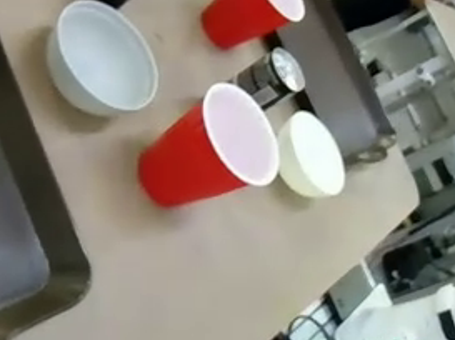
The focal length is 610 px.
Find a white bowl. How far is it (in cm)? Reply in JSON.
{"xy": [102, 65], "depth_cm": 57.7}
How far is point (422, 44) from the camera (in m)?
3.616
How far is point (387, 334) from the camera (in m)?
0.953
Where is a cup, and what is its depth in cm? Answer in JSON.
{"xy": [220, 149], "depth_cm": 49.8}
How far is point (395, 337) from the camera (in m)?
0.942
